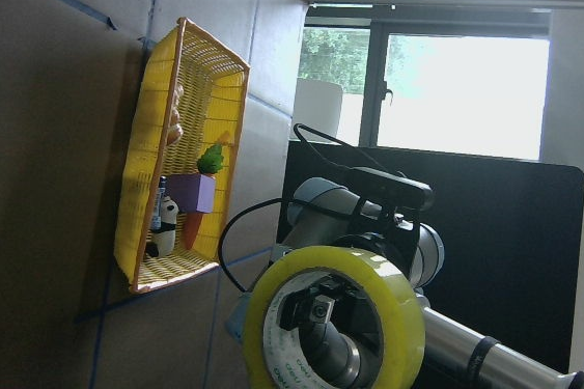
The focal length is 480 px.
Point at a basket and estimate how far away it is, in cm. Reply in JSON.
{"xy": [189, 57], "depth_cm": 83.4}
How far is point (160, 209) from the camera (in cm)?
70.4
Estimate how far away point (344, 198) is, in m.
0.63
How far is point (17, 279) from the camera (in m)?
0.53
